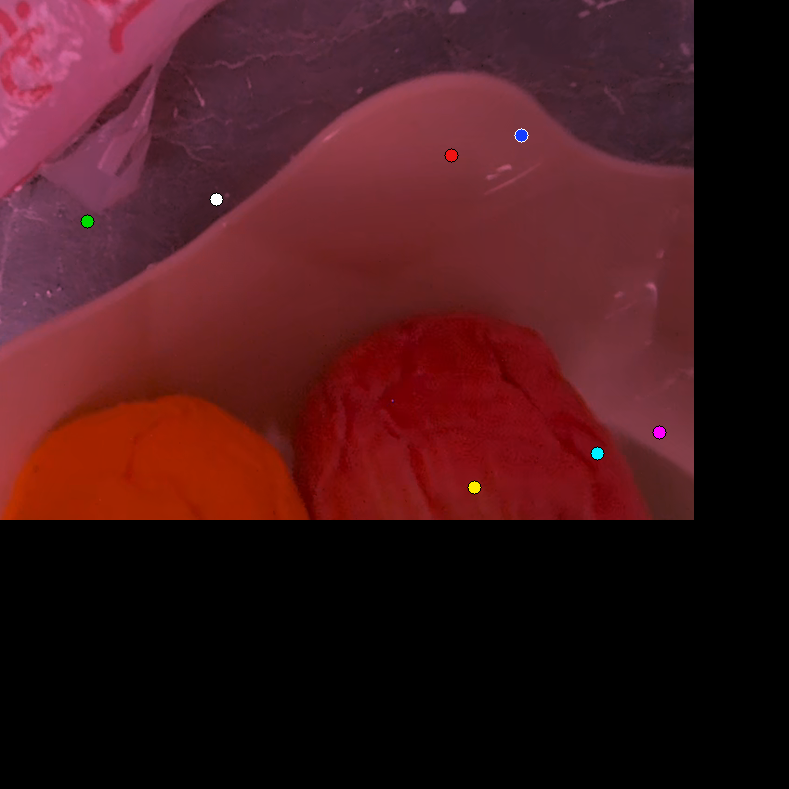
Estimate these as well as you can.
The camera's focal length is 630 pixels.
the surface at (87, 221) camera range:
6.3 inches.
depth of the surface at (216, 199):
6.6 inches.
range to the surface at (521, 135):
4.9 inches.
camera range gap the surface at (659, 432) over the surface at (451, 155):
2.4 inches.
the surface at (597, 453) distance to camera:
4.9 inches.
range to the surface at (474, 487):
4.5 inches.
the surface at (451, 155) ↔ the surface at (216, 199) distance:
2.8 inches.
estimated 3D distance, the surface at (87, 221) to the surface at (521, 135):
4.2 inches.
